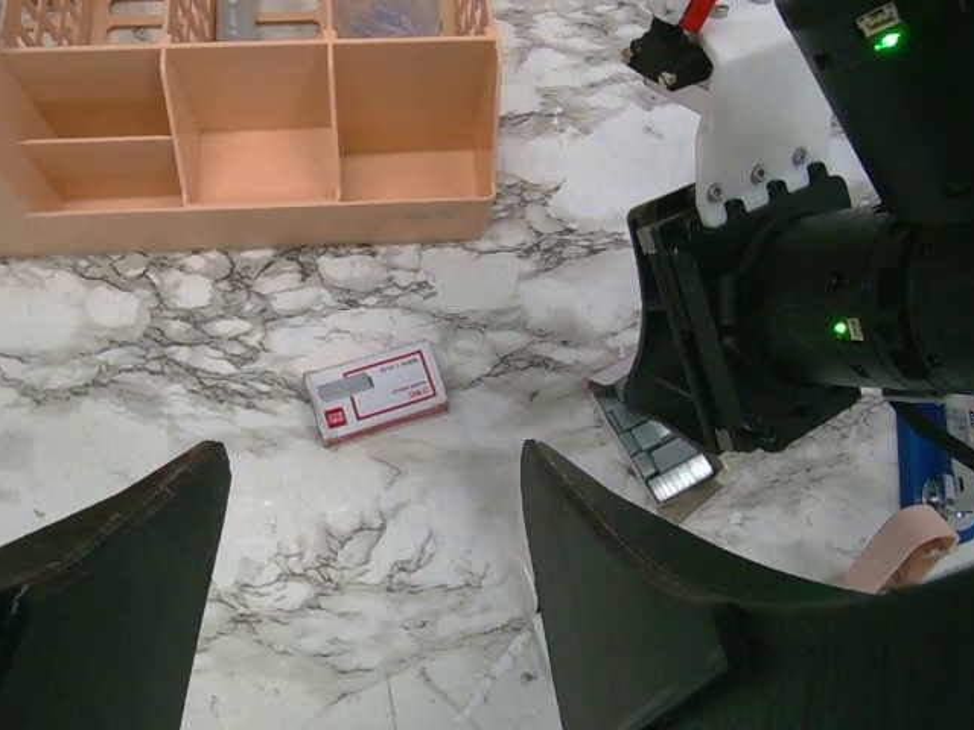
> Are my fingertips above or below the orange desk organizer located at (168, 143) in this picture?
below
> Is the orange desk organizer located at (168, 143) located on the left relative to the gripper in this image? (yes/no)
yes
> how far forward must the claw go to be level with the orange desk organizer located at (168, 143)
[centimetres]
approximately 22.6 centimetres
